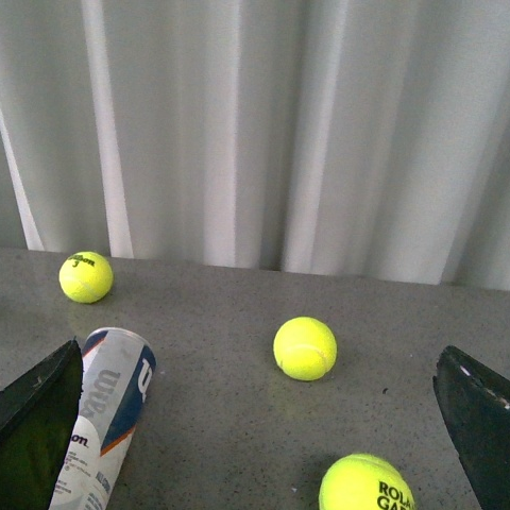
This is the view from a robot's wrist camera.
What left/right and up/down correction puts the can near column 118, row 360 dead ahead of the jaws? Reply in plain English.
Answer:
Lining up the fingers on the can near column 118, row 360 means moving them 9.7 cm left and 19.8 cm down.
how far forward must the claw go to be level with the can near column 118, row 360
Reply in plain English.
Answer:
In the gripper's forward direction, the gap from the tips to the can near column 118, row 360 measures 20.6 cm.
